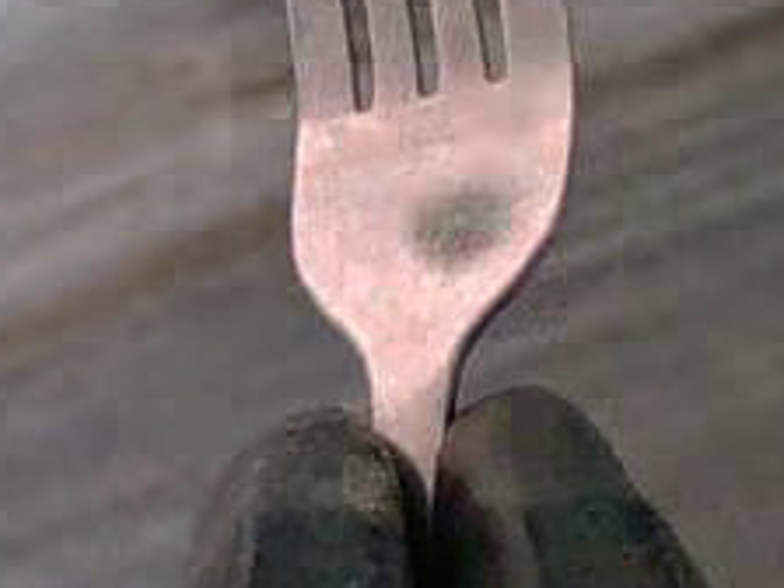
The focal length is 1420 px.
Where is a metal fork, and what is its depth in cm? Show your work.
Position in the image: (432, 162)
Edges: (290, 36), (566, 13)
Apparent span = sqrt((566 - 290)^2 + (36 - 13)^2) = 277 px
Real span ≈ 2.4 cm
Distance from the camera = focal length * real span / apparent span = 1420 * 2.4 / 277 = 12.3 cm
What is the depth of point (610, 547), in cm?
7.4
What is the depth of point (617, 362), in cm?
16.6
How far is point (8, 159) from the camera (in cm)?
23.1
